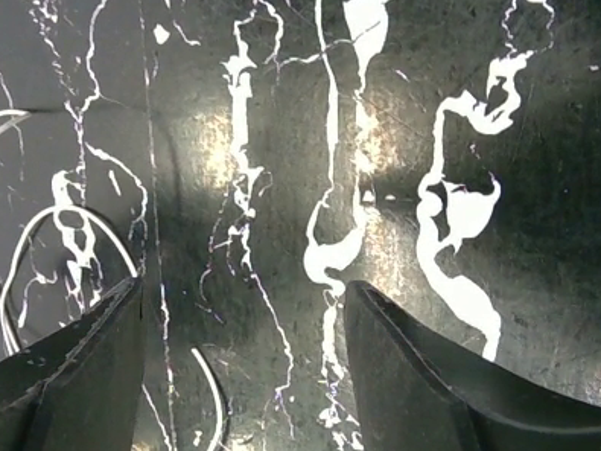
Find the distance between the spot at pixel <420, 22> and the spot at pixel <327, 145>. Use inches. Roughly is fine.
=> I get 2 inches.
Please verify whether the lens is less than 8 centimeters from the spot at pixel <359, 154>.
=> No.
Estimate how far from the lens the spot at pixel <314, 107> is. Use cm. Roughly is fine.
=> Roughly 19 centimeters.
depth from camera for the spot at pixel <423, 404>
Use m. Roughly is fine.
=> About 0.08 meters from the camera.
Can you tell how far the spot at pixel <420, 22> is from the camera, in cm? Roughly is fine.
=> Maybe 17 centimeters.
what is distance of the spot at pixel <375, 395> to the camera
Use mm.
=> 118 millimeters, roughly.
